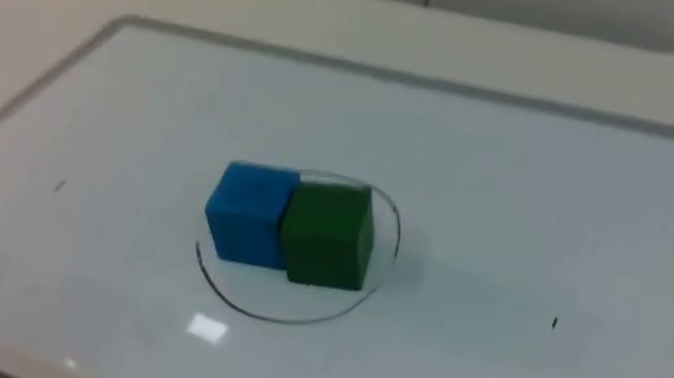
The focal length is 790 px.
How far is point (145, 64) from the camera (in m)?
0.715
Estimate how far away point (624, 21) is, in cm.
72.6
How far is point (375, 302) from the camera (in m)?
0.502
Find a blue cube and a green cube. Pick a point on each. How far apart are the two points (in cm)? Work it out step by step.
Blue cube: at (245, 209), depth ≈ 49.2 cm
Green cube: at (327, 234), depth ≈ 47.4 cm
Difference in the image plane ≈ 5.4 cm
Depth difference = 49.2 − 47.4 = 1.8 cm
Total distance = √(difference in the image plane² + depth difference²) = √(5.4² + 1.8²) = 5.7 cm
